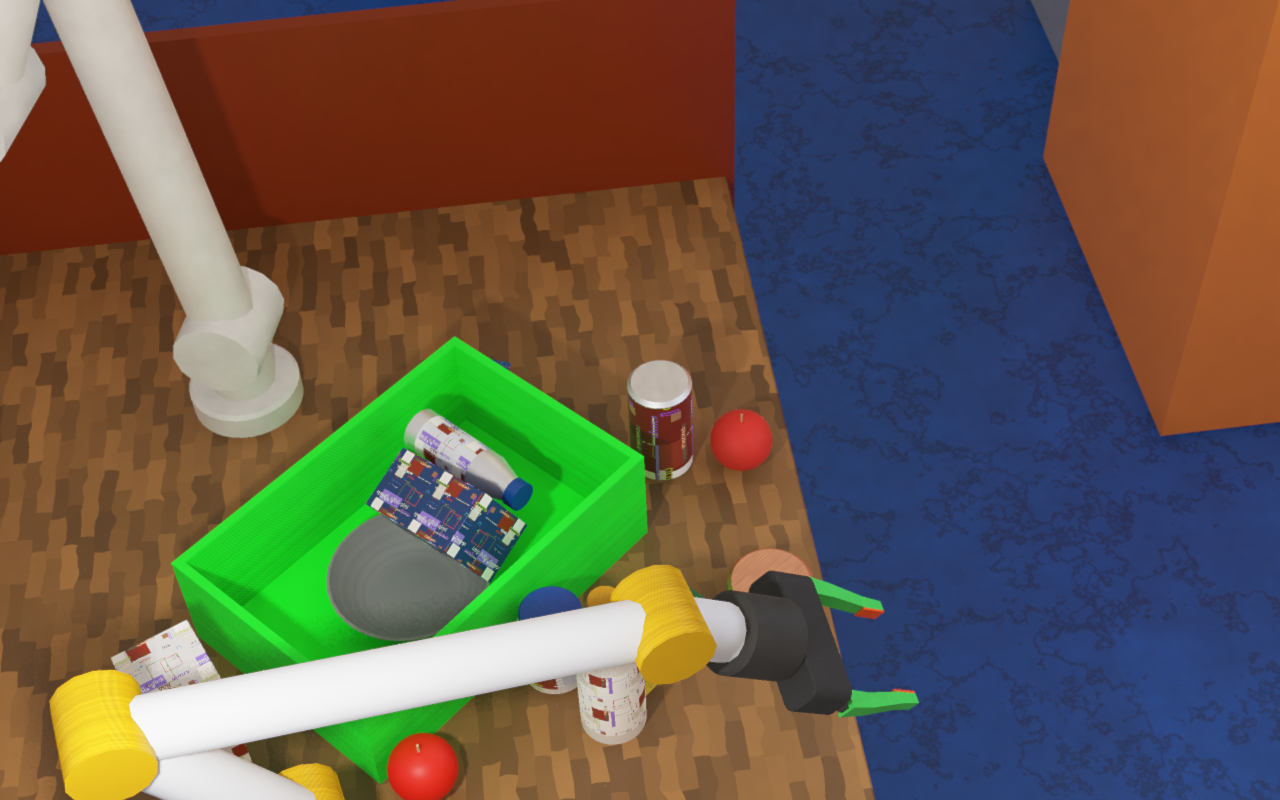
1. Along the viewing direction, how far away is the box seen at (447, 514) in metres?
About 1.74 m.
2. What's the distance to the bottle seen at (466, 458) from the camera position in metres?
Roughly 1.79 m from the viewpoint.
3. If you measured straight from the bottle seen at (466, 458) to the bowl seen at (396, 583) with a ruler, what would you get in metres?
0.15 m or so.
